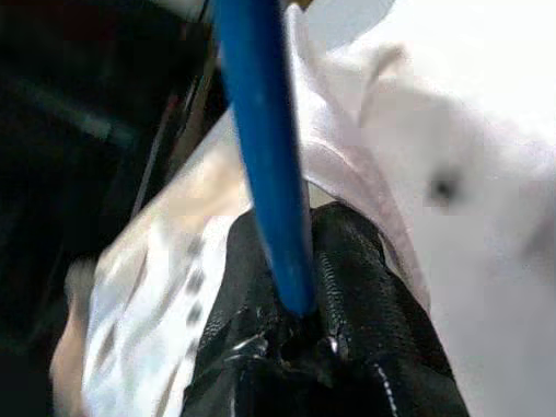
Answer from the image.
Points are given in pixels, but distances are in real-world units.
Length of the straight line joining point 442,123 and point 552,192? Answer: 78 millimetres
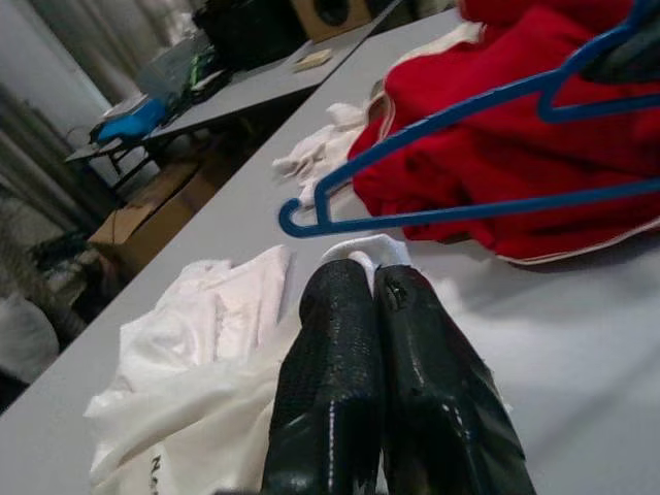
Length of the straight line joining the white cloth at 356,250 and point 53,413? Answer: 500 millimetres
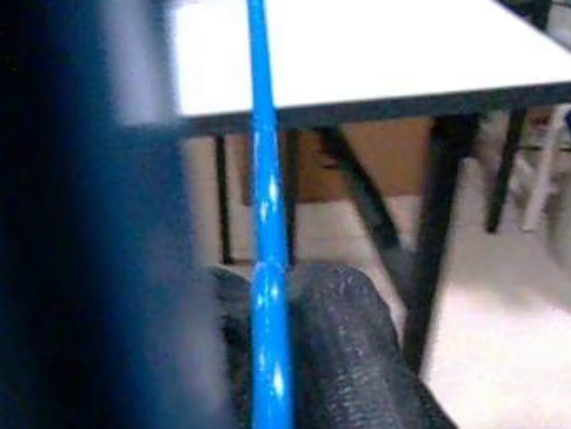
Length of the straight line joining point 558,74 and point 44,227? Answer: 495 millimetres
